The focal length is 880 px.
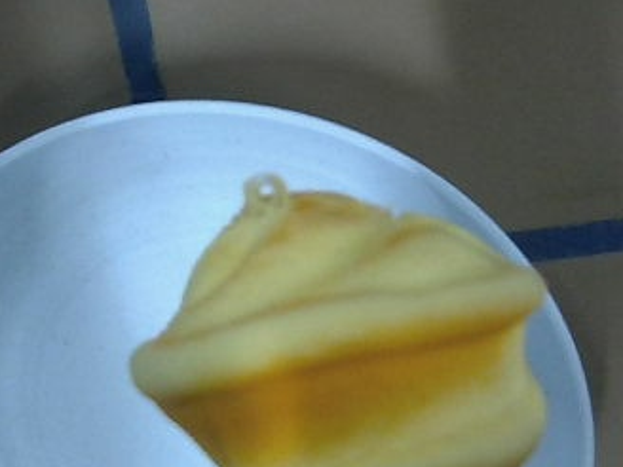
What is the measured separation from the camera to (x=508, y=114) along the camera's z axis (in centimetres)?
23.5

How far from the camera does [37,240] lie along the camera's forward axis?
248 mm

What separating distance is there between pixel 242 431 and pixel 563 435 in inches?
5.79

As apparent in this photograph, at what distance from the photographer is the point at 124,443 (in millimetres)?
273

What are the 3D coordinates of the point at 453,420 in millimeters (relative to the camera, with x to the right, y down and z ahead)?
(19, 26, 124)

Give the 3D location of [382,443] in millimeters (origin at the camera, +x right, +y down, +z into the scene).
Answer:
(9, 28, 121)

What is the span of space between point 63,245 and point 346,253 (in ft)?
0.478

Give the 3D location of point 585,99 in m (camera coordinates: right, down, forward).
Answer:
(0.072, -0.035, 0.233)

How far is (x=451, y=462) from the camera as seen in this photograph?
12.2 cm

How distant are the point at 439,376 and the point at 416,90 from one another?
0.411 ft

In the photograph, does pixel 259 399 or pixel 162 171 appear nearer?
pixel 259 399

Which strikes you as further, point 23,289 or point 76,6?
point 23,289

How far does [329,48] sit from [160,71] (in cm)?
4.6

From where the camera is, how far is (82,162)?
23.2 centimetres

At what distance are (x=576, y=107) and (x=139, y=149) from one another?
0.116 meters

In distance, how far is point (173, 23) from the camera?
231mm

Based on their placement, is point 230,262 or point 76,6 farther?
point 76,6

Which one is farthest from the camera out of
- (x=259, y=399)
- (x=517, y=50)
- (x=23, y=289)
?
(x=23, y=289)

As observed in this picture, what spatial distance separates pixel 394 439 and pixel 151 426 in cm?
16.4

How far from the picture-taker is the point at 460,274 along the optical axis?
0.126m

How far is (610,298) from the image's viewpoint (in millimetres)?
252

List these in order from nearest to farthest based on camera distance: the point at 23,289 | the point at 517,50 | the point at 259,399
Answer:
the point at 259,399 → the point at 517,50 → the point at 23,289

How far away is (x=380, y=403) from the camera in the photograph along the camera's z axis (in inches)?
4.75
